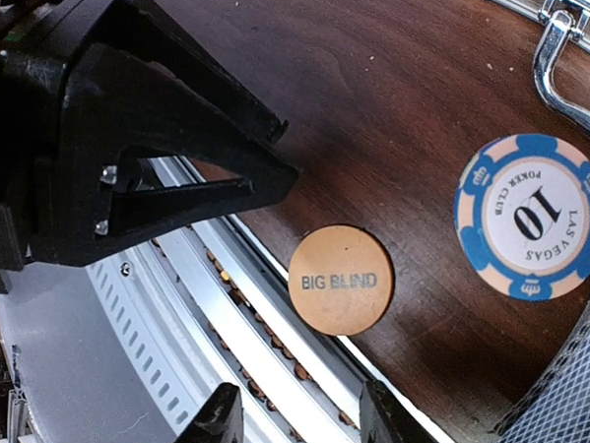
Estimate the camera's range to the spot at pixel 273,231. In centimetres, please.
Estimated at 16.4 centimetres.

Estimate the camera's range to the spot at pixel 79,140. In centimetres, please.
Estimated at 5.9 centimetres.

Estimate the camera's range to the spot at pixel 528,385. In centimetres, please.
Estimated at 10.0 centimetres.

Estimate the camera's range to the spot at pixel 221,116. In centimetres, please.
Estimated at 8.6 centimetres.

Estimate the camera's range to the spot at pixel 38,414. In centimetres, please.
Estimated at 33.6 centimetres.

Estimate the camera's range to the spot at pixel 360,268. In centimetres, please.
Estimated at 13.8 centimetres.

